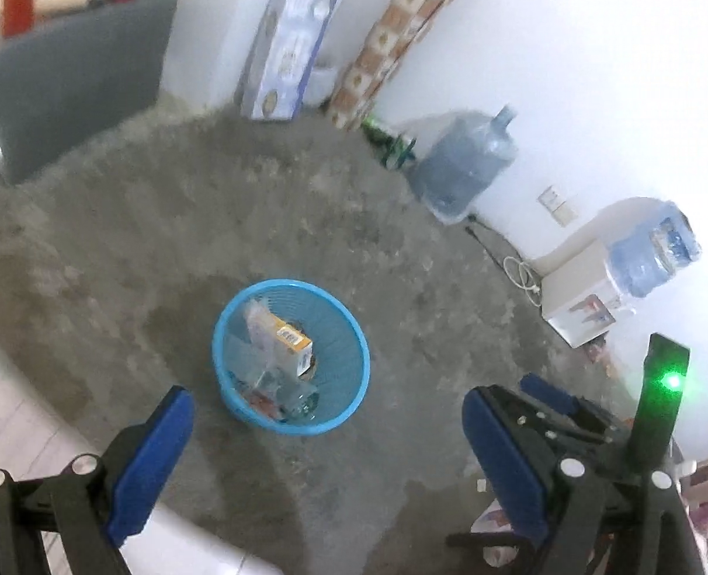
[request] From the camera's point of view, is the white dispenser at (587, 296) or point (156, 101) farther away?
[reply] The white dispenser at (587, 296).
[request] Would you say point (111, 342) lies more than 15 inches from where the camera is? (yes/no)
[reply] Yes.
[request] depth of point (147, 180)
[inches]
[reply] 29.6 inches.
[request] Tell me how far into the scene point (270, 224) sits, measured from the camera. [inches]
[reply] 34.1 inches.
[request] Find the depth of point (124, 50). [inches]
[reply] 24.1 inches.
